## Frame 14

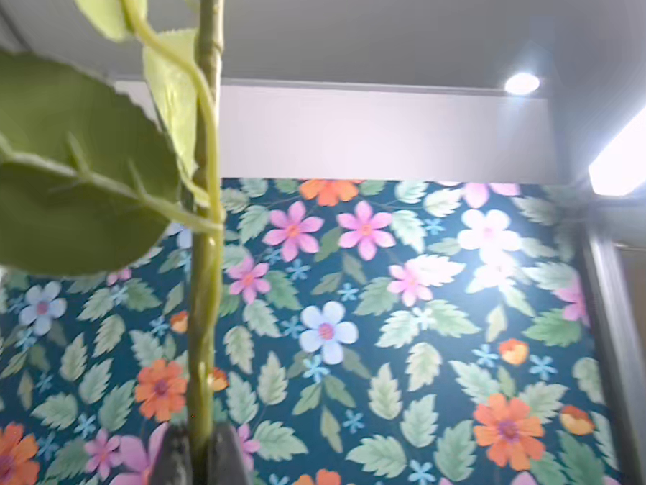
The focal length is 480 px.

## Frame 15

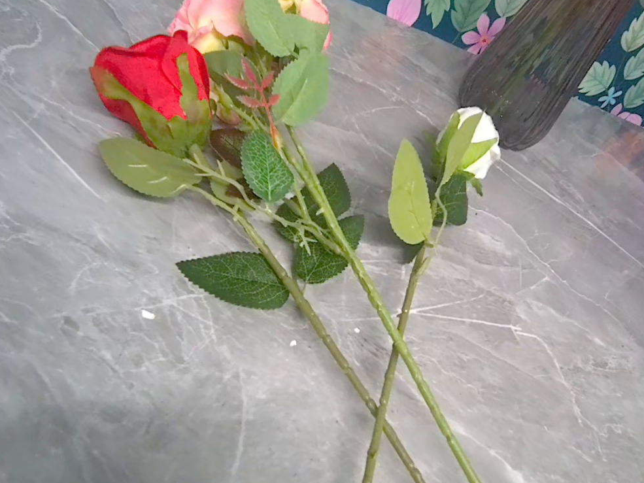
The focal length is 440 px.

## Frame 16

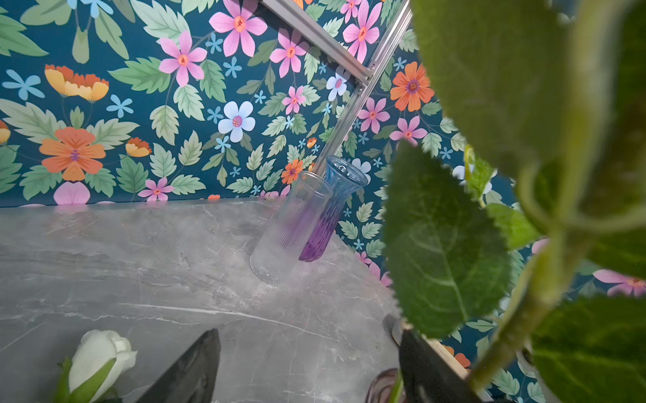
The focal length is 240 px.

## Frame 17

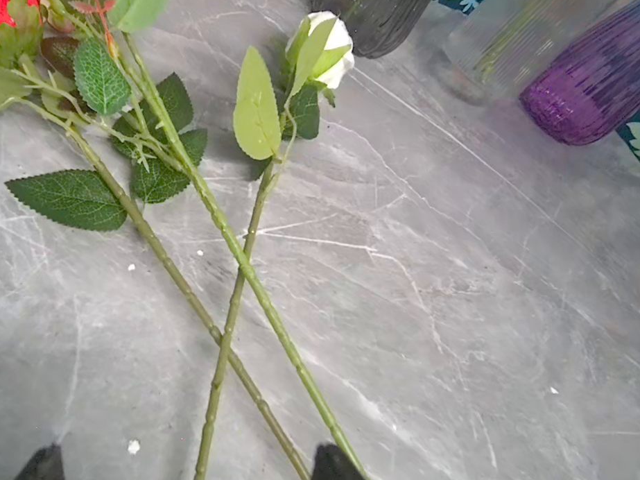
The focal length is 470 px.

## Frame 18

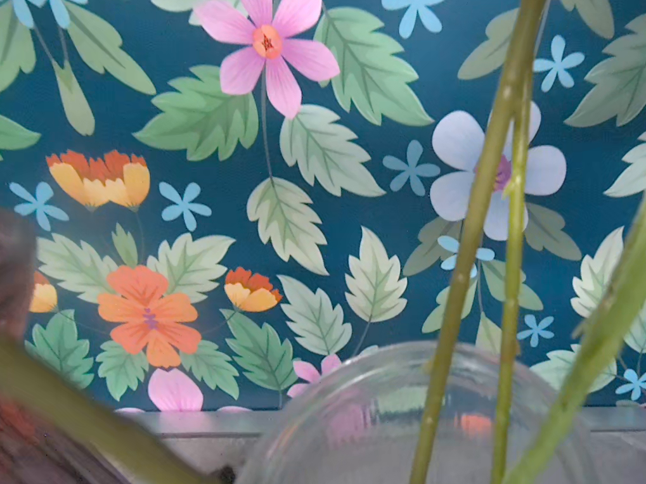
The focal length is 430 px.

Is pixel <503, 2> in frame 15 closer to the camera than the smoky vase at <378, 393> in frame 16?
no
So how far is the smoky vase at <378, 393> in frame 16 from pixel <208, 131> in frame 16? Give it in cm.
49.2 cm
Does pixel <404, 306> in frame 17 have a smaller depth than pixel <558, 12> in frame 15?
yes
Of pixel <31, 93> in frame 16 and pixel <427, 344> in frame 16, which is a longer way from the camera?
pixel <31, 93> in frame 16
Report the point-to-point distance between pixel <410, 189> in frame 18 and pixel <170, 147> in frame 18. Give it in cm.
15.0 cm
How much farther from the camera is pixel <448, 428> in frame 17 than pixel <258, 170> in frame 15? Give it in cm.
4.9 cm
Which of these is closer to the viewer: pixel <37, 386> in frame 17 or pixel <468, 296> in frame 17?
pixel <37, 386> in frame 17
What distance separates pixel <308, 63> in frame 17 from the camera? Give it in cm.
28.4 cm
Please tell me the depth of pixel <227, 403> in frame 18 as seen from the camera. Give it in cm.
38.6 cm
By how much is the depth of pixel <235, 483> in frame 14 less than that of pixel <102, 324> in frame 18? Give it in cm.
29.7 cm
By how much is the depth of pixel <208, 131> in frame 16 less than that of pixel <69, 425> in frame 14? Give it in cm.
26.7 cm
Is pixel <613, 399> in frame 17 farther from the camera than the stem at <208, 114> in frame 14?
yes
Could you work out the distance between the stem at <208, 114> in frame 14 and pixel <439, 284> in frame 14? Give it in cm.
80.0 cm
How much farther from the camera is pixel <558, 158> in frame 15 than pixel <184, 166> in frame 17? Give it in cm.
27.1 cm
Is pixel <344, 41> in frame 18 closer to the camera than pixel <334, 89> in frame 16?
yes
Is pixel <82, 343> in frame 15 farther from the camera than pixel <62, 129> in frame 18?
no
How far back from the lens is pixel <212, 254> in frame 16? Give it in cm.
43.4 cm
